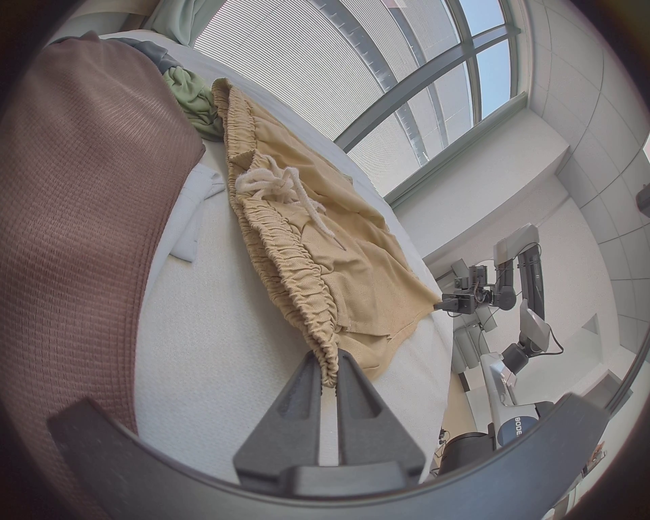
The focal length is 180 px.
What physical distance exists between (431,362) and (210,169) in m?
0.413

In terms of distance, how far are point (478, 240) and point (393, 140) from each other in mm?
1755

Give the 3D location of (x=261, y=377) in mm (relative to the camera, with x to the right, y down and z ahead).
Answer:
(-33, 60, 76)

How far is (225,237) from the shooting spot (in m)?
0.109

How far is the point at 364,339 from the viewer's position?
0.405ft

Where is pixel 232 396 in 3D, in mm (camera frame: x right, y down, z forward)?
(-42, 63, 61)

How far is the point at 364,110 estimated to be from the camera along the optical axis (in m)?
1.156

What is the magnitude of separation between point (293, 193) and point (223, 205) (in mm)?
56

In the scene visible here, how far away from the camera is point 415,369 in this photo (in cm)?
20.4

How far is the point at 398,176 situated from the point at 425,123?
673 millimetres

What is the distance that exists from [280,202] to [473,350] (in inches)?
107.36

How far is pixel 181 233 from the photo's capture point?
7.9 cm

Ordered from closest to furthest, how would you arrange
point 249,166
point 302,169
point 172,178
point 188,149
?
point 172,178 → point 188,149 → point 249,166 → point 302,169

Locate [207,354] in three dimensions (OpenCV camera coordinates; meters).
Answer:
(-0.054, 0.044, 0.065)

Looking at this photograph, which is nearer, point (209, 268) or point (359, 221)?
point (209, 268)

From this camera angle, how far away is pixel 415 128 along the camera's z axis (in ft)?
4.368

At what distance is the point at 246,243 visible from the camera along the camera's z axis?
0.347 feet

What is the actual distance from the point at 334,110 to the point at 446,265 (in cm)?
230.0

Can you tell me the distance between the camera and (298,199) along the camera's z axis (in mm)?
139

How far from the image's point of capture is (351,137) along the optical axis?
1.268 m

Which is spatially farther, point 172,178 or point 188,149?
point 188,149

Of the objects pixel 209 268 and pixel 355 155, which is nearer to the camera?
pixel 209 268

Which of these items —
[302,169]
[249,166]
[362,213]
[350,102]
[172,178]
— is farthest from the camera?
[350,102]
